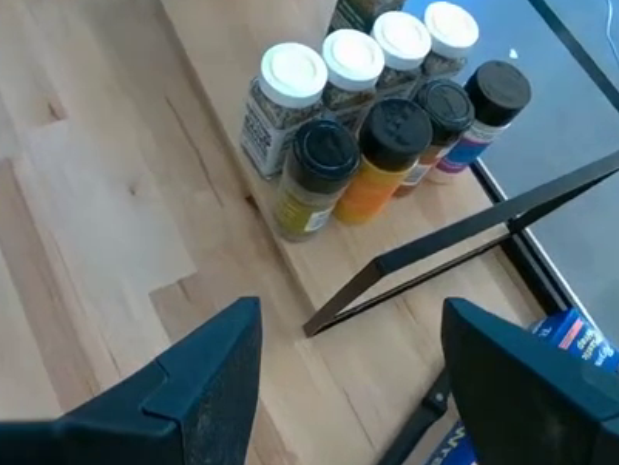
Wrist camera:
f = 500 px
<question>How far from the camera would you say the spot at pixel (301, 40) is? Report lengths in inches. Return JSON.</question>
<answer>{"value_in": 18.9}</answer>
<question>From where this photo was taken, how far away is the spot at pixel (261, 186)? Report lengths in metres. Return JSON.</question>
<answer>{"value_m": 0.412}</answer>
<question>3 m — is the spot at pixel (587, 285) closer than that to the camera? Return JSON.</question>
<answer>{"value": true}</answer>
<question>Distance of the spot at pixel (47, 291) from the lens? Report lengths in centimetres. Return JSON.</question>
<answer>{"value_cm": 38.6}</answer>
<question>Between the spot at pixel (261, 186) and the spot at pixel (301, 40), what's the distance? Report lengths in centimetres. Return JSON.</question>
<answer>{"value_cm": 16.4}</answer>
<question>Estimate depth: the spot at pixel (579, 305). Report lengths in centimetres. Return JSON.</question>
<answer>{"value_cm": 46.7}</answer>
